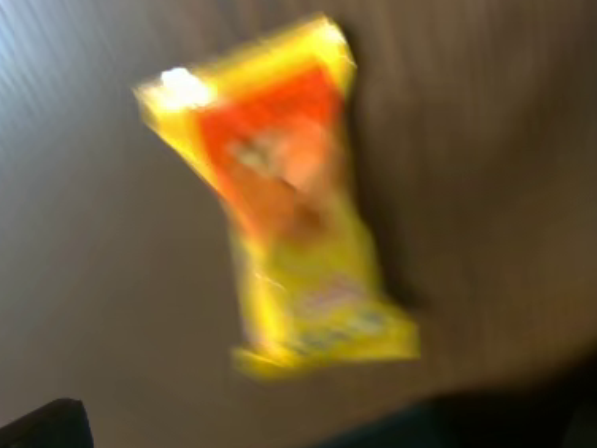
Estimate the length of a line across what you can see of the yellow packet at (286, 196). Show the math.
Actual span ~ 11.6 cm
Opposite edges: (235, 53), (346, 361)
Apparent span = sqrt((346 - 235)**2 + (361 - 53)**2) = 327 px
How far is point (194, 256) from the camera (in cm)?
20.0
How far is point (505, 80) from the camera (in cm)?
19.5
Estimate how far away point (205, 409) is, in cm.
22.8
